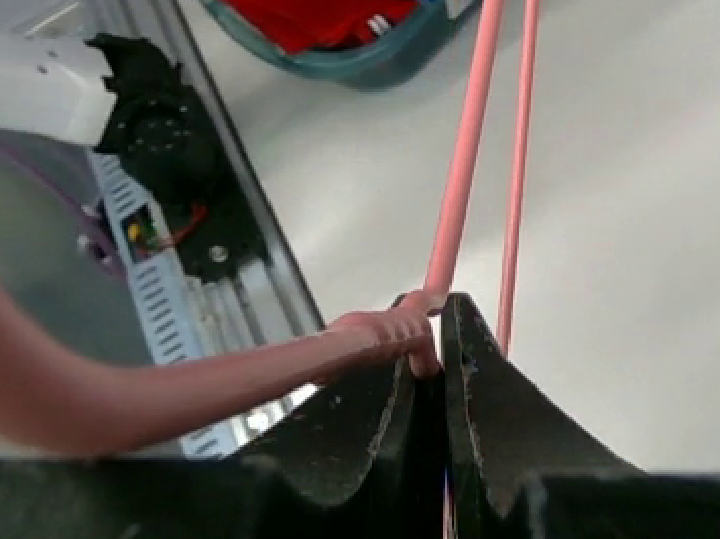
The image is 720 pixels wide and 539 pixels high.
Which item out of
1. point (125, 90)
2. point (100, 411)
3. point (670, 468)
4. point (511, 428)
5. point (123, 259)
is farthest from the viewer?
point (123, 259)

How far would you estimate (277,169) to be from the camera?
2.239 ft

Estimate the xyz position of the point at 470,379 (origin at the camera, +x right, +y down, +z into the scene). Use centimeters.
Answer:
(1.4, 1.4, 10.0)

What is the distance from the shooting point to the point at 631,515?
0.033 metres

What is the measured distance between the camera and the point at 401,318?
0.126 m

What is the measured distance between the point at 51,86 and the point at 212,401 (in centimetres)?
51.7

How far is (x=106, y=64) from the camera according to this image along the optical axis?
57.0 centimetres

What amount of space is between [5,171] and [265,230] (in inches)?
12.03

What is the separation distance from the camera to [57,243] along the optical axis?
0.740m

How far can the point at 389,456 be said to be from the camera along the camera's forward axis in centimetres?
7.9

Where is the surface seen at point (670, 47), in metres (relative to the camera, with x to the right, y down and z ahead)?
(0.244, -0.174, 0.593)

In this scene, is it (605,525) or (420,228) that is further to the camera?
(420,228)

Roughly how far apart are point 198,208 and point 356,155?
13.9 centimetres

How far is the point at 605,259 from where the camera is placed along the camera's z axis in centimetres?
55.2

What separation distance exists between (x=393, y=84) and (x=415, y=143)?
6.1 cm

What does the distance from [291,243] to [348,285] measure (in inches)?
2.58

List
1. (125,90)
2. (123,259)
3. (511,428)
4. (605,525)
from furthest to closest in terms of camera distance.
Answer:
1. (123,259)
2. (125,90)
3. (511,428)
4. (605,525)

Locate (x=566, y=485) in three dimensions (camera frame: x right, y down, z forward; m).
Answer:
(0.009, 0.009, 0.034)

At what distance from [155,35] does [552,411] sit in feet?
2.559

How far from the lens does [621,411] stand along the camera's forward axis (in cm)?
51.2

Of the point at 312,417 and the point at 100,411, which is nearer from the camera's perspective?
the point at 100,411

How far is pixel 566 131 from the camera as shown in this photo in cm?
60.0

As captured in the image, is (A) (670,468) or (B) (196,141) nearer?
(A) (670,468)
